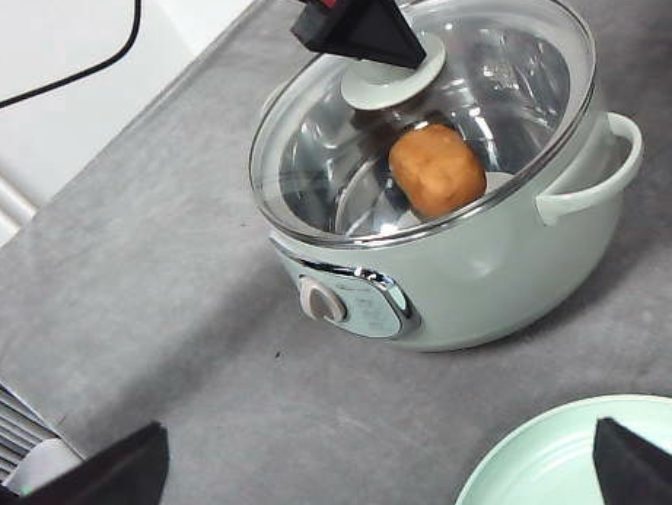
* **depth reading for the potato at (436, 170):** 45 cm.
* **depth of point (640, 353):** 40 cm.
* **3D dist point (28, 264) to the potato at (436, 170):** 55 cm.
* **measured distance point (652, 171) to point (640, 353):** 16 cm.
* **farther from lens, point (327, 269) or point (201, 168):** Point (201, 168).
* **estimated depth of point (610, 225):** 41 cm.
